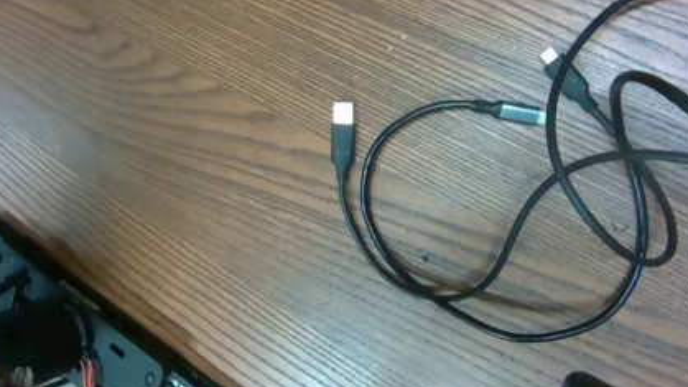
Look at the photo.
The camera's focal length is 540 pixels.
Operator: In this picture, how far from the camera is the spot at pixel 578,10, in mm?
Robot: 299 mm
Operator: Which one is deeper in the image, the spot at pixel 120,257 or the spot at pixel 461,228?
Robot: the spot at pixel 120,257
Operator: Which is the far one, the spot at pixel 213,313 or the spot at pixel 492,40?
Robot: the spot at pixel 213,313
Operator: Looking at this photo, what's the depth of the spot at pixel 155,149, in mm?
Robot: 402 mm
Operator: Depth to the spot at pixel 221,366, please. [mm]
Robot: 398 mm
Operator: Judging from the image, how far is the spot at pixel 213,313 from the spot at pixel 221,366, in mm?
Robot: 41 mm
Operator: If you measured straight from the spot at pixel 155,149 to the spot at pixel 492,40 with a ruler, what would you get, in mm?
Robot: 252 mm
